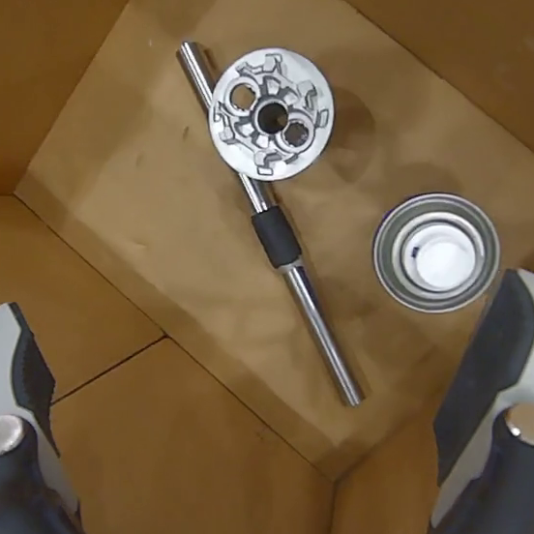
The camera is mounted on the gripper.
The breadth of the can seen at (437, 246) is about 43 mm.
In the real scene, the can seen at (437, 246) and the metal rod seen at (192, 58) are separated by 178 mm, point to point.
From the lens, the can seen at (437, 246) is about 155 mm away.
